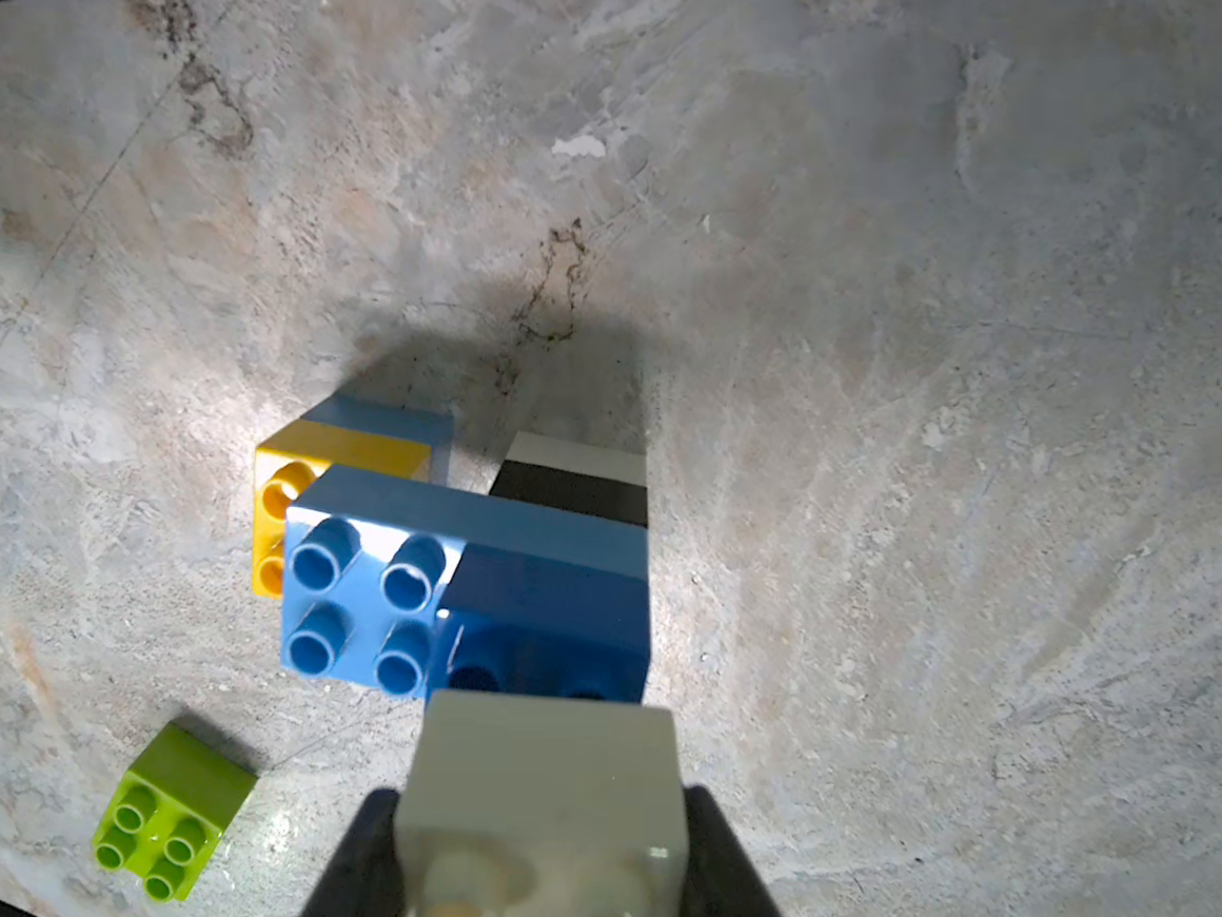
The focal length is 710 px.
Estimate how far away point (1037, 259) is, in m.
0.157
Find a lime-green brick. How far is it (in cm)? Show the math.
Location: (181, 793)
Edge pixels: (119, 786), (216, 844)
Size in the image = √((216 - 119)² + (844 - 786)²) = 113 px
Real size ≈ 3.2 cm
Depth = focal length × real size / size in the image = 710 × 3.2 / 113 = 20.1 cm
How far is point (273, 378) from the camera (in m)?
0.181
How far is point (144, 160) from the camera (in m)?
0.168
